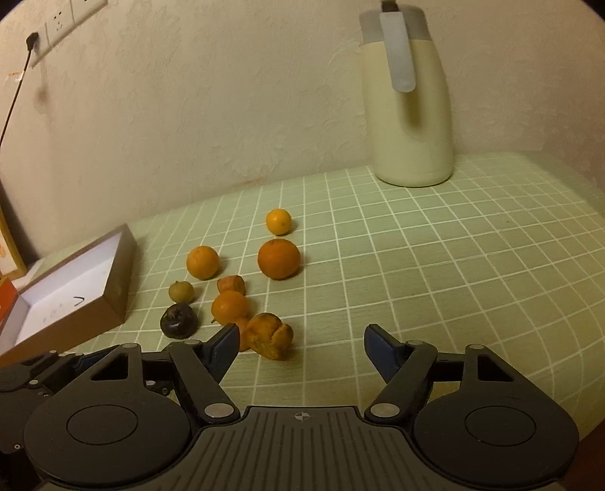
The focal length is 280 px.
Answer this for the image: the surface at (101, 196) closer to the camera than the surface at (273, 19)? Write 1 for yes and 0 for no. 0
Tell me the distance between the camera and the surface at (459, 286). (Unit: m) Approx. 0.225 m
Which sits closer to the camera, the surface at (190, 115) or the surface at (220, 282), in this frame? The surface at (220, 282)
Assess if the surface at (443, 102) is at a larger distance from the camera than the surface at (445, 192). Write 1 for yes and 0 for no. 0
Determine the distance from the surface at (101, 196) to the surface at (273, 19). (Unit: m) Approx. 0.518 m
